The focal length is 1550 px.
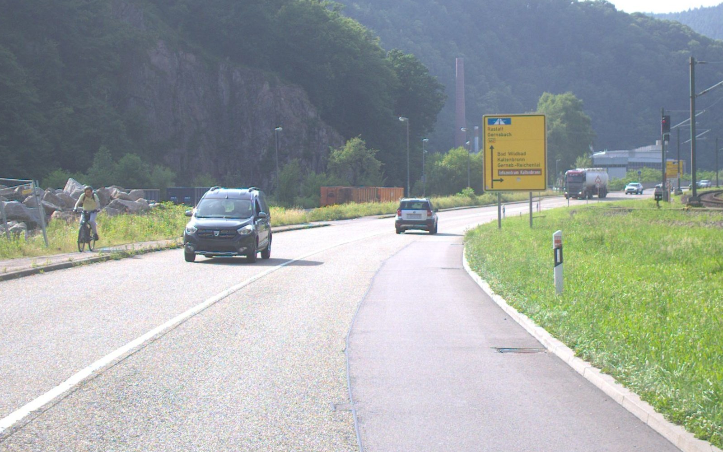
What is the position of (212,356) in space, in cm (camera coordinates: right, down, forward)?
(-150, 130, 1561)

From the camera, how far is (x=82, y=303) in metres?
22.8

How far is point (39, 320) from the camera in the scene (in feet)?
64.2

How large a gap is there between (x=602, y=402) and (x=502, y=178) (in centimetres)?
4863

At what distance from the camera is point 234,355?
15709 millimetres

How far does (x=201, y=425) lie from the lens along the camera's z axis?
35.5ft

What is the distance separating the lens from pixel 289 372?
14.3m

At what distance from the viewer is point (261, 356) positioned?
15681mm

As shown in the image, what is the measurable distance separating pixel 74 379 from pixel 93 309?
27.5ft

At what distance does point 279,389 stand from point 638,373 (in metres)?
2.97

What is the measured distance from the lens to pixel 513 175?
199 feet

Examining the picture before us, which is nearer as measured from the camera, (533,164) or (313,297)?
(313,297)

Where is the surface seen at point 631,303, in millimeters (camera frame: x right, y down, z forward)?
(3422, 972, 19643)

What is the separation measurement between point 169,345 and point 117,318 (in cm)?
370

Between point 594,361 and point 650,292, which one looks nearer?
point 594,361

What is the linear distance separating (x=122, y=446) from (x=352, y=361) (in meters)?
5.72

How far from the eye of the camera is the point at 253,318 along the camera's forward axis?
20734 millimetres

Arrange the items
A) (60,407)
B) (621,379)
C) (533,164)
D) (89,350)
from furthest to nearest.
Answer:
1. (533,164)
2. (89,350)
3. (621,379)
4. (60,407)

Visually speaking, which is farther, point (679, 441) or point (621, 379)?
point (621, 379)

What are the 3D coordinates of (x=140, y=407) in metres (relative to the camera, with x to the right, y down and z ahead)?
(-1.65, 1.35, 11.59)

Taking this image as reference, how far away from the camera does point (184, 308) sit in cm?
2204

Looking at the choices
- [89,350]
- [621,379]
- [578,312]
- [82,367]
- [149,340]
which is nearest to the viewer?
[621,379]

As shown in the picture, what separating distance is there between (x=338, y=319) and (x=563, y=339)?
437 cm
